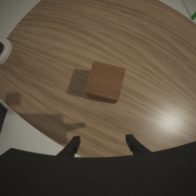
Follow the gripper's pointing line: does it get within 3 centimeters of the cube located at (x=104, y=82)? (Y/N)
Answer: N.
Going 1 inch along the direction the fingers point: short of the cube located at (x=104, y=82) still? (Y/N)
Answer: Y.
